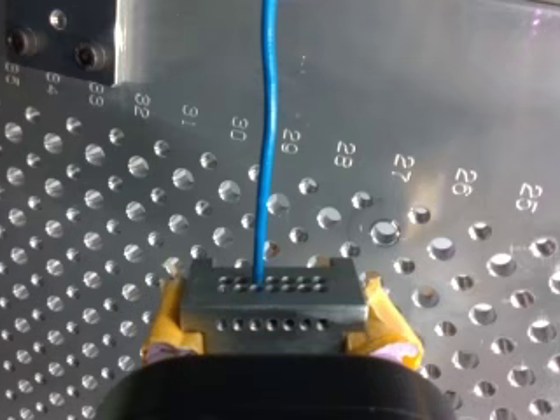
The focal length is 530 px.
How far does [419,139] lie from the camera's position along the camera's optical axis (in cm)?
17.5

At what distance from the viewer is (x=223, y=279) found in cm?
12.2

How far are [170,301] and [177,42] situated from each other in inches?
4.10

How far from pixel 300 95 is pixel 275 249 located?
0.060 metres

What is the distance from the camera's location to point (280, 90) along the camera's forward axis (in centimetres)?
18.3

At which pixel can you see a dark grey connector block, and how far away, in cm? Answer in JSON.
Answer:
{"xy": [275, 298], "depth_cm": 11.6}

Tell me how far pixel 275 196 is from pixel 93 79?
81 millimetres

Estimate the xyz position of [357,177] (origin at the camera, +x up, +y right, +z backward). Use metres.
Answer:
(0.011, 0.027, -0.185)

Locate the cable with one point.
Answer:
(268,132)

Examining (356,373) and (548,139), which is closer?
(356,373)

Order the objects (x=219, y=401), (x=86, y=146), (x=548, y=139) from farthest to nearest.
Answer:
(x=86, y=146) → (x=548, y=139) → (x=219, y=401)

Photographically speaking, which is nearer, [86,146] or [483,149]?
[483,149]

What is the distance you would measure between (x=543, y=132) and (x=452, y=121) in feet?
0.086

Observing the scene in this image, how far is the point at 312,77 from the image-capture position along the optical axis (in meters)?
0.179

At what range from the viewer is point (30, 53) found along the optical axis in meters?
0.200

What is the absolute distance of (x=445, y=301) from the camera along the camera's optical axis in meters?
0.191

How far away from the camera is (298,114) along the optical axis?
0.184 metres

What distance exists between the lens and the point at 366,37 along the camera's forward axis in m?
0.170

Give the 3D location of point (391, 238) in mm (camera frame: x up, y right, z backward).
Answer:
(-10, 40, -189)
